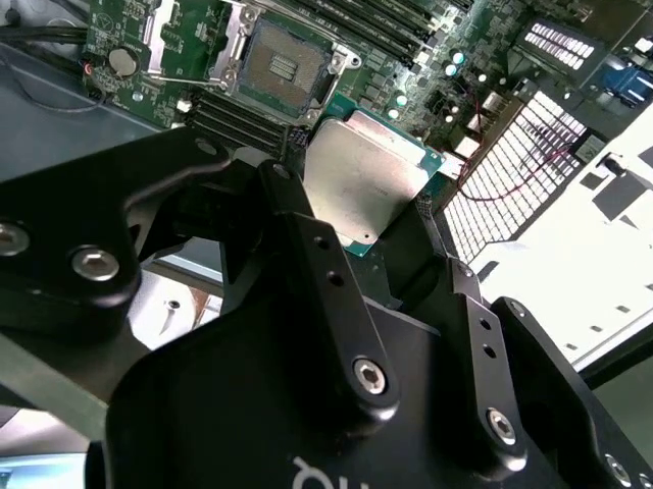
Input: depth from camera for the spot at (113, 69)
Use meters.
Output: about 0.315m
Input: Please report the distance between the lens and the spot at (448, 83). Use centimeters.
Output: about 31.0cm
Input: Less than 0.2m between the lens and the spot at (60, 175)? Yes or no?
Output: yes
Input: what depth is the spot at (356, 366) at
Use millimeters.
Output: about 67mm
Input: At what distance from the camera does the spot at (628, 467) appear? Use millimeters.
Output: about 84mm
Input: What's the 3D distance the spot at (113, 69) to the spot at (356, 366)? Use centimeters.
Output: about 34.0cm
